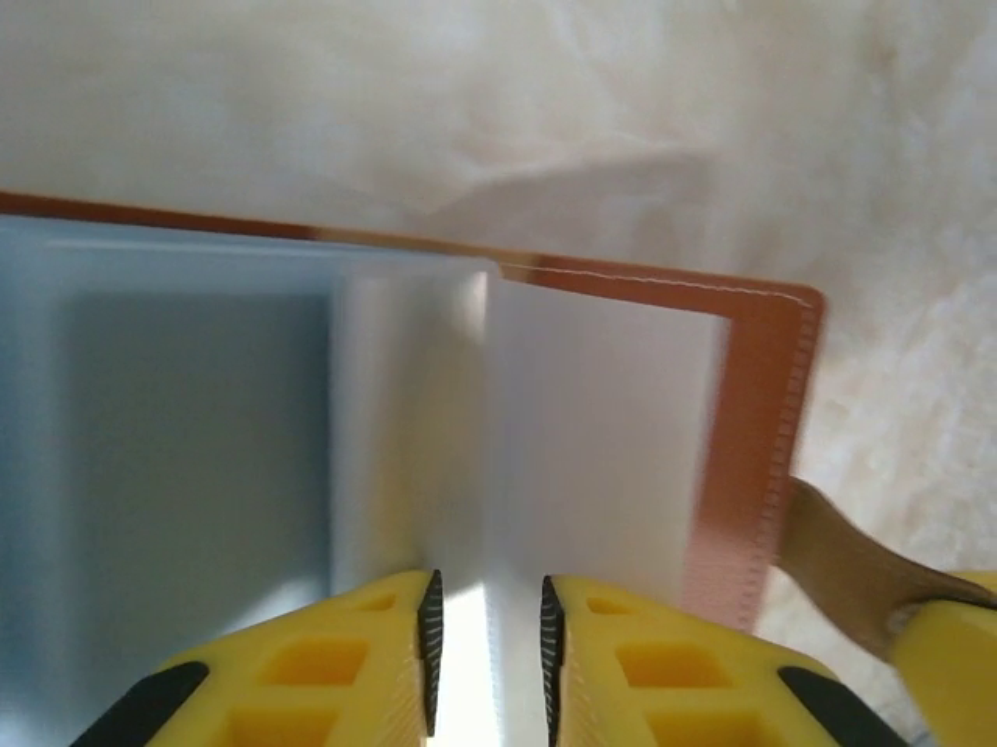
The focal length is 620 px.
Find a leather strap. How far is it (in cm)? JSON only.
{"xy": [866, 587], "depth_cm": 11.2}
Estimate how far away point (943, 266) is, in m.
0.252
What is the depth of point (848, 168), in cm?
19.5
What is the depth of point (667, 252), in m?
0.156
